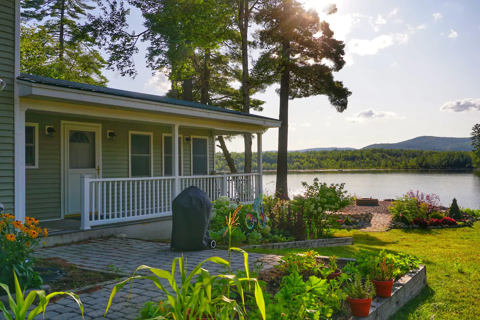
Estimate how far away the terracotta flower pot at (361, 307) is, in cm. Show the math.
Endpoints: (346, 298), (372, 298)
Physical size ≈ 23.4 cm
Size in pixels = 372 - 346 = 26 px
Focal length ≈ 360 px
Depth = focal length × physical size / size in pixels = 360 × 23.4 / 26 = 324.0 cm
